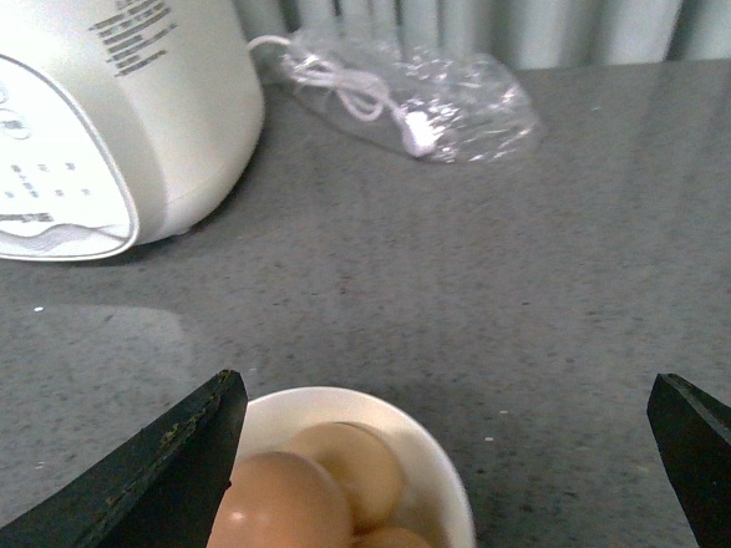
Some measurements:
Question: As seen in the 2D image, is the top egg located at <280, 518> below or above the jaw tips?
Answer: below

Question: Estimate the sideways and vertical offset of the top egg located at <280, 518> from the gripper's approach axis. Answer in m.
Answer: left: 0.040 m; down: 0.056 m

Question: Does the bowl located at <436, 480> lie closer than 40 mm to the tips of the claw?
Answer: no

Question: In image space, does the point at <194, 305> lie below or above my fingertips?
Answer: above

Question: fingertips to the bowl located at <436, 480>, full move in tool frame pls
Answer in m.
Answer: right: 0.005 m; down: 0.084 m; forward: 0.042 m

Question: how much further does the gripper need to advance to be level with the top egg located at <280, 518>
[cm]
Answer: 0.8 cm

